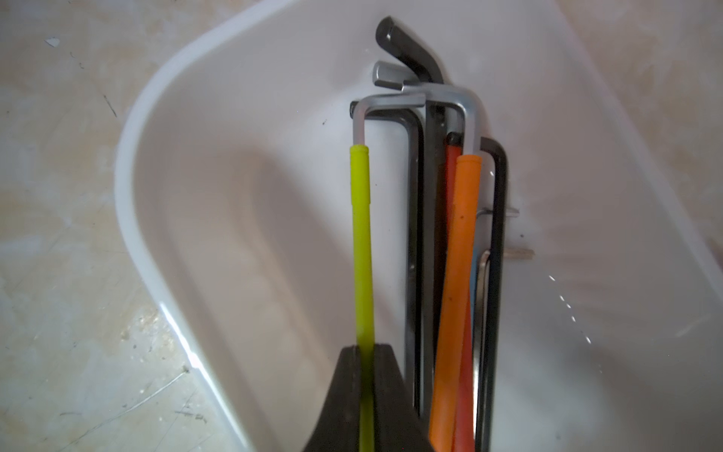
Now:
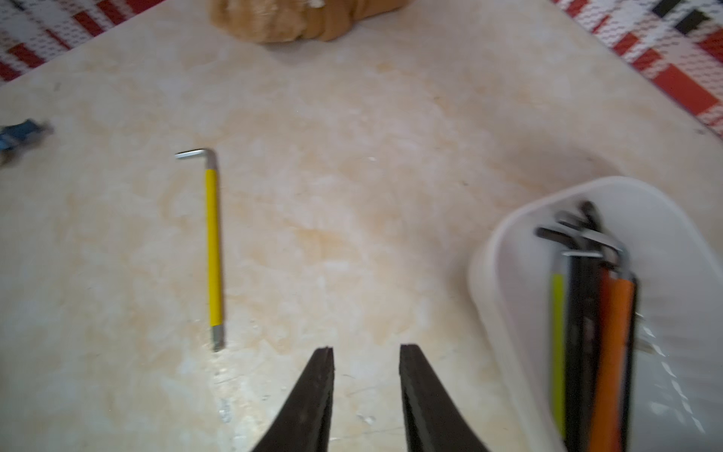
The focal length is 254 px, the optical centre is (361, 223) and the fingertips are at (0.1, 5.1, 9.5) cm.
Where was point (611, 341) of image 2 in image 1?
[456, 258]
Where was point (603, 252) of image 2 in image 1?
[446, 116]
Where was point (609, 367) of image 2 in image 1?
[455, 295]
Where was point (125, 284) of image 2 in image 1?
out of view
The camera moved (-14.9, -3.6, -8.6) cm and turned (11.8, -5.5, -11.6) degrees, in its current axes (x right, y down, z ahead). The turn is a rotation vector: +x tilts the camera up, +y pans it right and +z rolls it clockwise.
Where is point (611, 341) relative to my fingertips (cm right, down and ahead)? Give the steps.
Same point in image 1: (456, 258)
Lens distortion: small
With the camera's turn undone = (456, 258) rotated by (-11.8, 5.5, 11.6) degrees = (476, 340)
Disparity in x = 476 - 611 = -135 px
Pixels from centre = 476 - 361 = 115 px
Depth = (focal length · move right - pixels from centre · move ahead) / disparity = (254 · (-14.9) - 115 · (-8.6)) / (-135) = (-3784.6 - (-989)) / (-135) = -2795.6 / (-135) = 20.7 cm
Right of the camera ≈ 20.5 cm
Down from the camera ≈ 9.0 cm
From the fingertips = (right, down, depth) - fingertips = (20.5, 9.0, 20.7) - (0.1, 5.1, 9.5) = (20.4, 3.9, 11.2) cm
Would closing now pinch that exact spot? no
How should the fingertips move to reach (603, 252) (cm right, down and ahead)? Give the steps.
Same point in image 1: (446, 116)
Lens distortion: small
With the camera's turn undone = (446, 116) rotated by (-11.8, 5.5, 11.6) degrees = (483, 191)
Disparity in x = 483 - 603 = -120 px
Pixels from centre = 483 - 361 = 122 px
Depth = (focal length · move right - pixels from centre · move ahead) / disparity = (254 · (-14.9) - 122 · (-8.6)) / (-120) = (-3784.6 - (-1049.2)) / (-120) = -2735.4 / (-120) = 22.8 cm
Right of the camera ≈ 21.8 cm
Down from the camera ≈ 2.4 cm
From the fingertips = (right, down, depth) - fingertips = (21.8, 2.4, 22.8) - (0.1, 5.1, 9.5) = (21.7, -2.7, 13.3) cm
Would closing now pinch that exact spot? no
